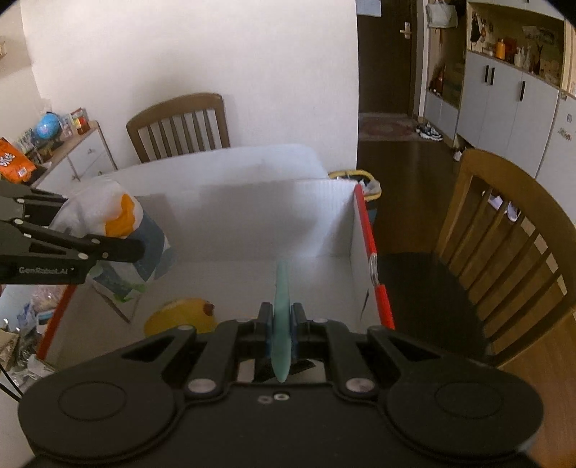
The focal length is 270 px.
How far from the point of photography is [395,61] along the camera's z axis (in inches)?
82.59

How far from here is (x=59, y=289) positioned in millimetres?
295

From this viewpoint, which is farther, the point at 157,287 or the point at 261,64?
the point at 261,64

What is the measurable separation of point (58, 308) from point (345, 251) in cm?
31.9

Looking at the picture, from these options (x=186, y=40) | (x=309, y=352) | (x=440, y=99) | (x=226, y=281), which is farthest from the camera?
(x=440, y=99)

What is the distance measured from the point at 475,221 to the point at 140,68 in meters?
1.388

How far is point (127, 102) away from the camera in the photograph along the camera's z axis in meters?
0.991

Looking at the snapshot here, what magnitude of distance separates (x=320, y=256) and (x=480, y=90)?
85.42 inches

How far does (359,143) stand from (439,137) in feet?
2.742

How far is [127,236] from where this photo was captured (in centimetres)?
18.7

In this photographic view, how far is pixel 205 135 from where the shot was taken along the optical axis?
114.5 cm

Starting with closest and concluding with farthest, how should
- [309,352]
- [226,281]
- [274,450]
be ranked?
[274,450] → [309,352] → [226,281]

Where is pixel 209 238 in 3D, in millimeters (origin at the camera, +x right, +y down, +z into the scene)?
(-88, -10, 317)

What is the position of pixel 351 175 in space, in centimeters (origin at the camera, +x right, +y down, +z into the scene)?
(36.1, -37.2, 133.4)

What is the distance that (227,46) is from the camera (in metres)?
0.874

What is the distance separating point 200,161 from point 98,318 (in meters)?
0.418

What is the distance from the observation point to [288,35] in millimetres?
853

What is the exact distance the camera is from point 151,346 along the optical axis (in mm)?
75

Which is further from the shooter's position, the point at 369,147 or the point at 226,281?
the point at 369,147

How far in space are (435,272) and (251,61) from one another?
105.4cm

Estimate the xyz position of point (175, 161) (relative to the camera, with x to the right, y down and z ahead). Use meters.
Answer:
(-0.253, -0.201, 0.574)

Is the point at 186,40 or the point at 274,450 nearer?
the point at 274,450

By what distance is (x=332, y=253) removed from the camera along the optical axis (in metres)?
0.324
